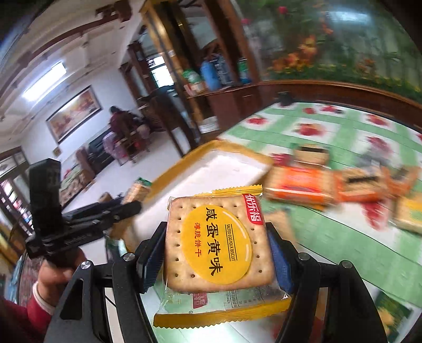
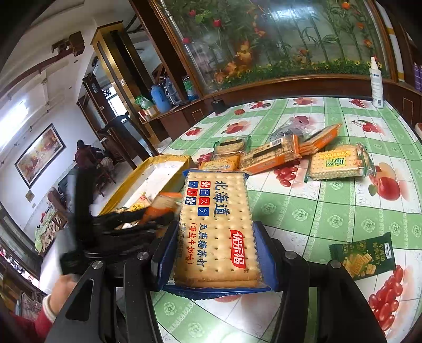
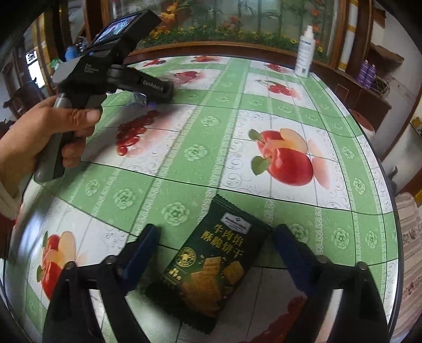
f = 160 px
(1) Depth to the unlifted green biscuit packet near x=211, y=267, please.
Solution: Somewhere near 9.2 centimetres.
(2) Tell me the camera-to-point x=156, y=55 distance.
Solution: Depth: 90.3 centimetres.
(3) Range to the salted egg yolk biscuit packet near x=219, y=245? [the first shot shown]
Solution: About 8.9 centimetres.
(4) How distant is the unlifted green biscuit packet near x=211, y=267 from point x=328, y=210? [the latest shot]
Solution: Looks like 11.7 centimetres.
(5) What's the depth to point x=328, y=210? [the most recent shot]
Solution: It's roughly 12.4 centimetres from the lens.
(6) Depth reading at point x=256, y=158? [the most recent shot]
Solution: It's roughly 15.8 centimetres from the lens.
